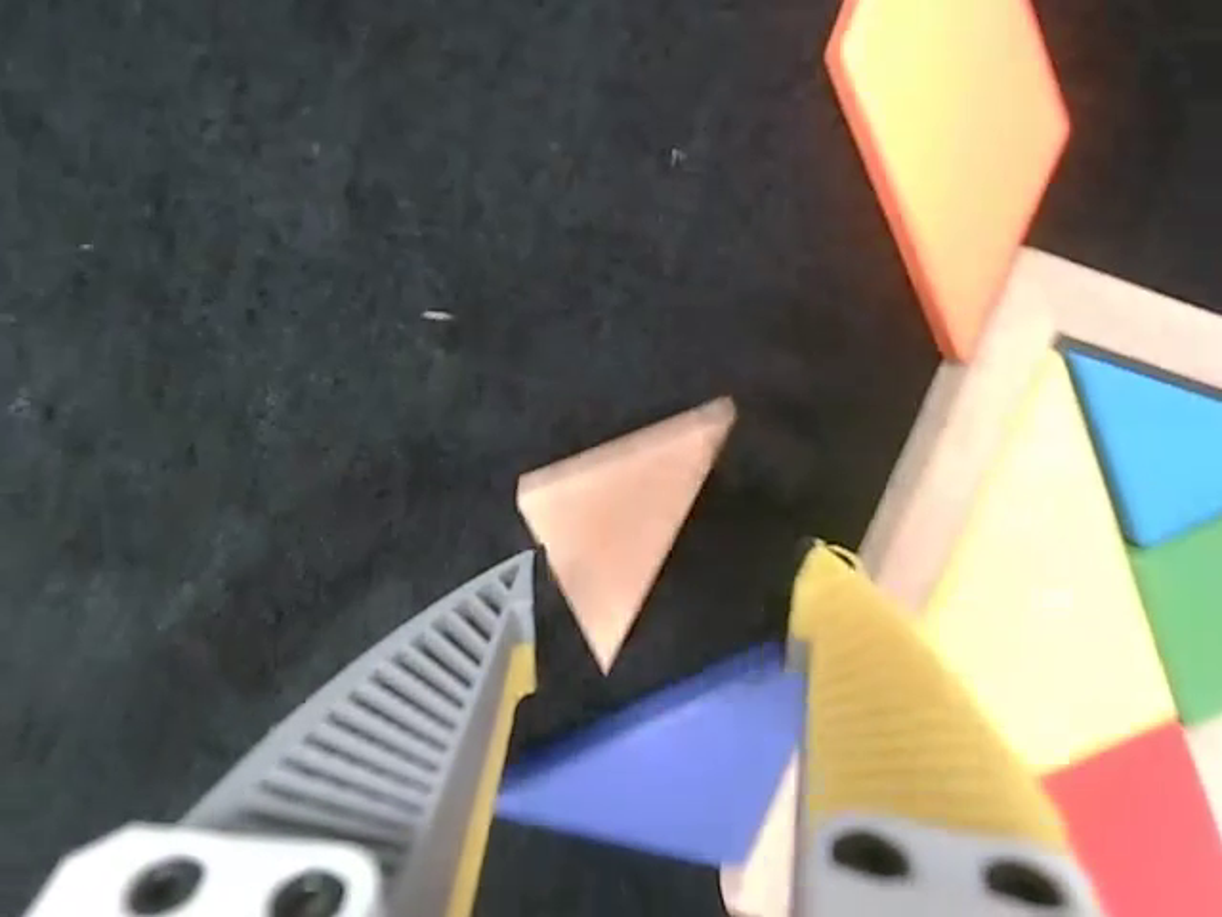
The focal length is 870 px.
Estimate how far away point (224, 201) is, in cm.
12.4
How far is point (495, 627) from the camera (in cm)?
10.7
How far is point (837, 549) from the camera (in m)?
0.142
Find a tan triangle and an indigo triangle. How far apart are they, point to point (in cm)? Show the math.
Tan triangle: at (615, 512), depth ~ 13.9 cm
Indigo triangle: at (669, 767), depth ~ 14.3 cm
Offset across the image ~ 4.3 cm
Depth offset = 14.3 - 13.9 = 0.4 cm
Total distance = sqrt(offset across the image**2 + depth offset**2) = sqrt(4.3**2 + 0.4**2) = 4.3 cm
